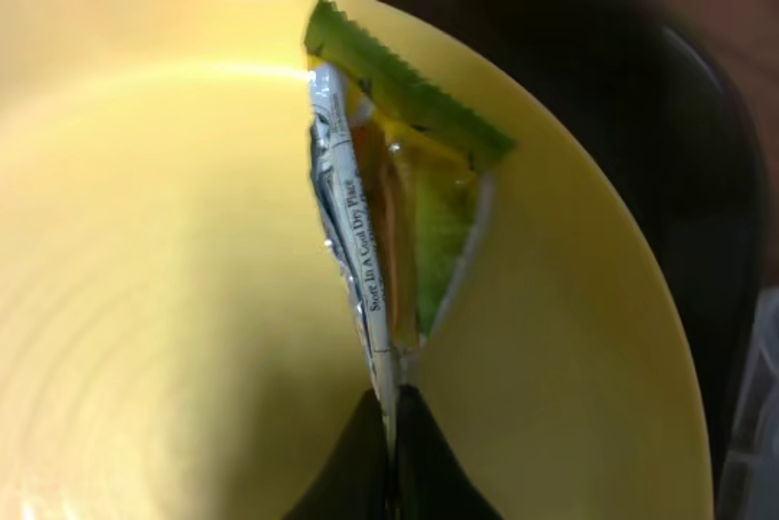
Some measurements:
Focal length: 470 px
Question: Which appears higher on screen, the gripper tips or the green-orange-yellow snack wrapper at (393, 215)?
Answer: In the frame, the green-orange-yellow snack wrapper at (393, 215) appears higher than the gripper tips.

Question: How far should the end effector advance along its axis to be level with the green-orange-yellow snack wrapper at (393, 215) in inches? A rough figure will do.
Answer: Estimated 1in.

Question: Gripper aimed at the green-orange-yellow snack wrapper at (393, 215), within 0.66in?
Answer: No.

